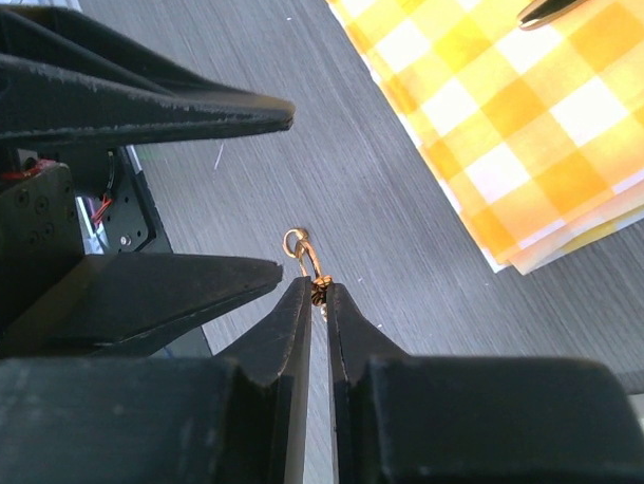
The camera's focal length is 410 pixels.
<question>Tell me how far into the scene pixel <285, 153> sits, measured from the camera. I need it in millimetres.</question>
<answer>321 mm</answer>
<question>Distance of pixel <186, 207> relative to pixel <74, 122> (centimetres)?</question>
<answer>30.5 cm</answer>
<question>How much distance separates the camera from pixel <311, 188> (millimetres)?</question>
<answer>310 mm</answer>
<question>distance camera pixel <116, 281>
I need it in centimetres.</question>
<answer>14.9 cm</answer>
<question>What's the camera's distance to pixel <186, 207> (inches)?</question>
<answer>15.3 in</answer>
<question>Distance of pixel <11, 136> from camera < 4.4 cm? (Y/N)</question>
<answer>N</answer>
